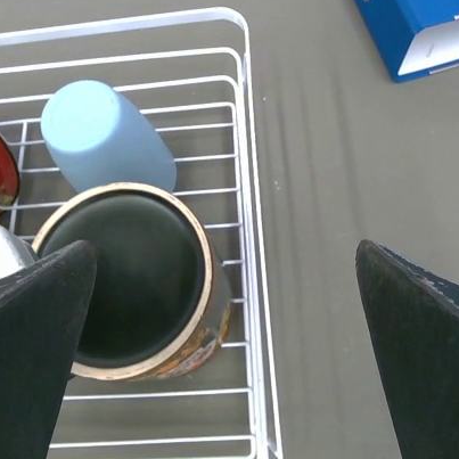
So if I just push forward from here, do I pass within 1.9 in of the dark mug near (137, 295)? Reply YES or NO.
NO
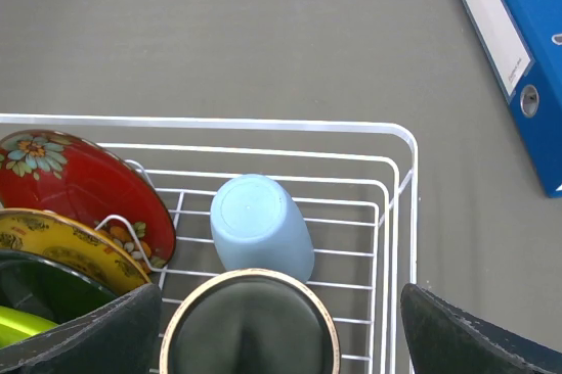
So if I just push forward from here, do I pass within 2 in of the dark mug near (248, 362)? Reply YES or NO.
NO
